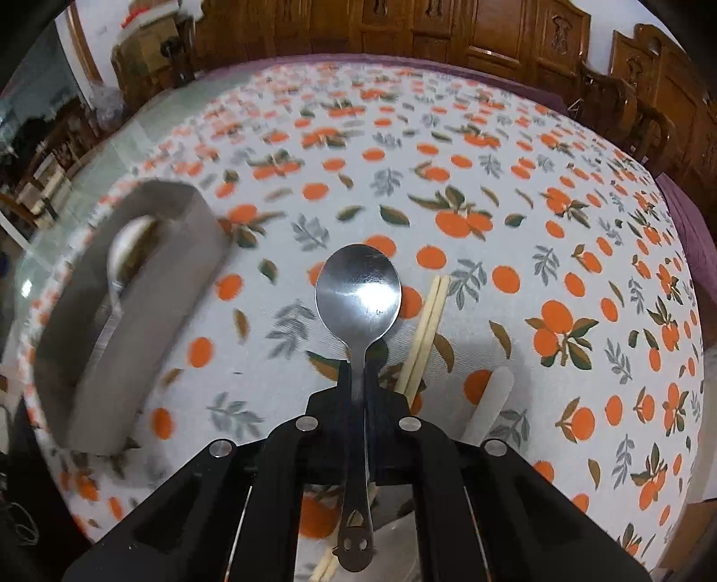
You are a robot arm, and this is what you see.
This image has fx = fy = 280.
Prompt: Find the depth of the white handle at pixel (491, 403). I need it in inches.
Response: ~4.8 in

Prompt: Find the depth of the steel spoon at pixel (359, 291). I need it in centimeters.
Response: ~13.7 cm

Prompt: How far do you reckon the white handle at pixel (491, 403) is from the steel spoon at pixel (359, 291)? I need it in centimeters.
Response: ~9.0 cm

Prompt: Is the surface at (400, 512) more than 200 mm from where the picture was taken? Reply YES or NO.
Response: NO

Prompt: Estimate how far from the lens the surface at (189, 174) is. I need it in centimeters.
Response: ~25.2 cm

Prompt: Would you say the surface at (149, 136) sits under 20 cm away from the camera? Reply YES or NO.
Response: NO

